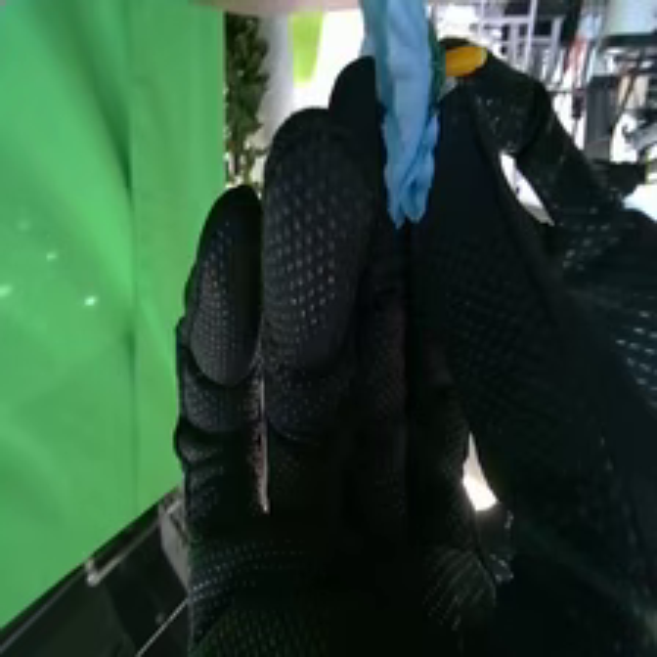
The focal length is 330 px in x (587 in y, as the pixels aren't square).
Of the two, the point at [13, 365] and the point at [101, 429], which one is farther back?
the point at [101, 429]
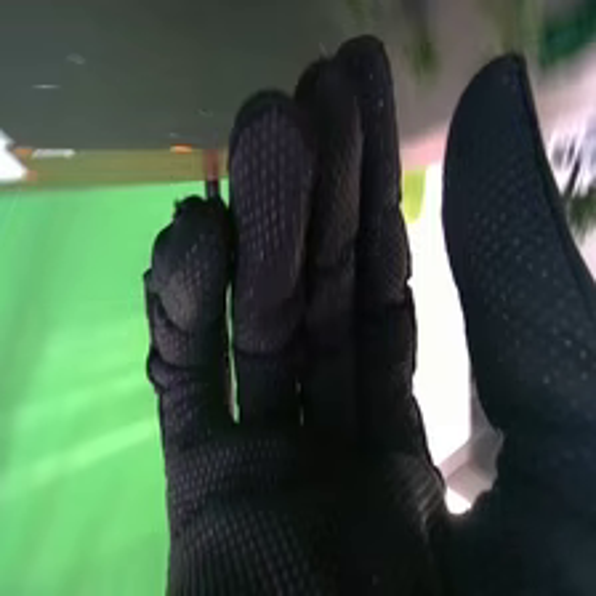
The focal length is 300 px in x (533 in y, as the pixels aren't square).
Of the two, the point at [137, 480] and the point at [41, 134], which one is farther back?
the point at [137, 480]
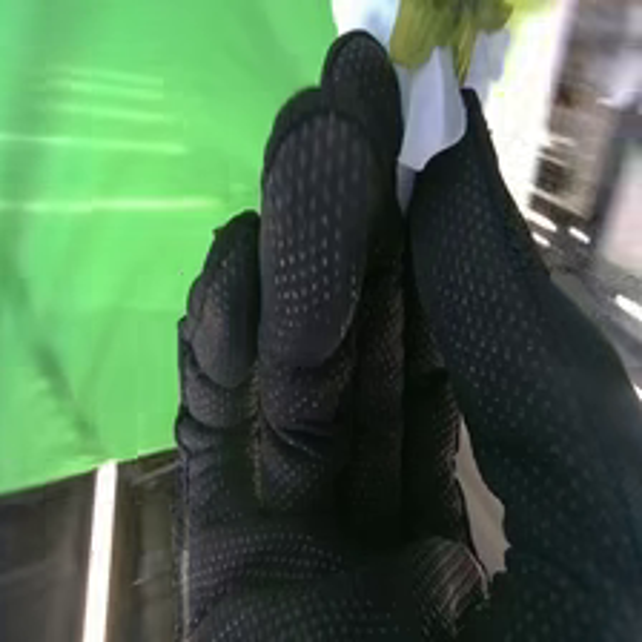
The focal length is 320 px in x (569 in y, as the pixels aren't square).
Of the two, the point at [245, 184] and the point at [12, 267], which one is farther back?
the point at [245, 184]
